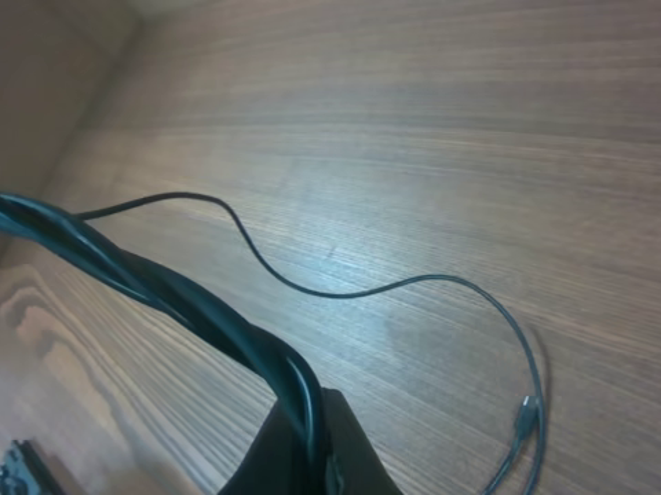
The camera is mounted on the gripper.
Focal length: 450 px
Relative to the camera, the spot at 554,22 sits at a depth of 404 mm.
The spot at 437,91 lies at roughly 443 mm from the camera.
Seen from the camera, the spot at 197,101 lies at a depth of 675 mm.
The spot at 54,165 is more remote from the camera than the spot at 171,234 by 292 mm.
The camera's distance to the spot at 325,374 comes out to 384 mm.
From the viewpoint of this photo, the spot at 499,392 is 311 mm away.
